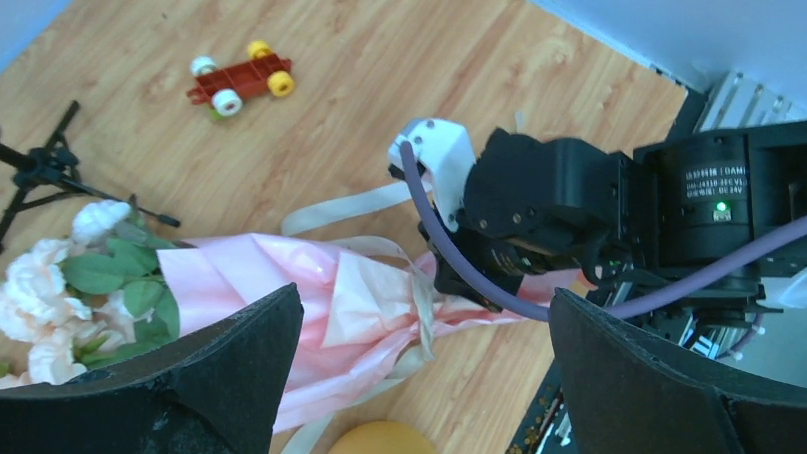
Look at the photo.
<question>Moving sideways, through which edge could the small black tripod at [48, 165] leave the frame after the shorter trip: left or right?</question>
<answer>Left.</answer>
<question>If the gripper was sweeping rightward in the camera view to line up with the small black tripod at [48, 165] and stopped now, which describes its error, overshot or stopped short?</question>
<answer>Overshot.</answer>
